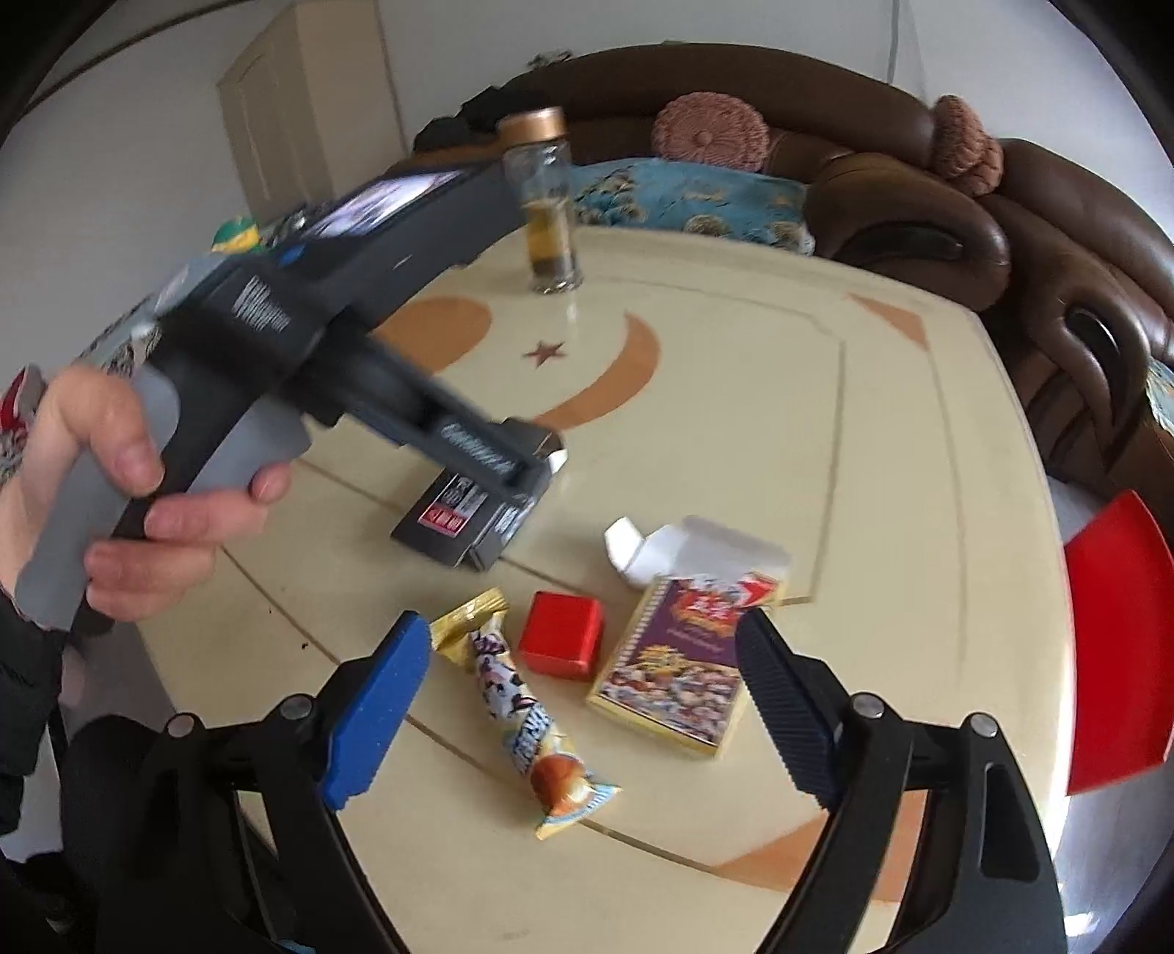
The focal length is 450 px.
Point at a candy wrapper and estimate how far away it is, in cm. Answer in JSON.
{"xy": [525, 705], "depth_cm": 16.2}
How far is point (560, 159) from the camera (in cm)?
35.5
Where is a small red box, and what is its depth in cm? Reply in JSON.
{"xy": [562, 635], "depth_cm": 18.0}
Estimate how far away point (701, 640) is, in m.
0.18
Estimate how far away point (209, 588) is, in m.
0.24
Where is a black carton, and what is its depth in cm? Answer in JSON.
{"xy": [459, 518], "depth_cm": 22.9}
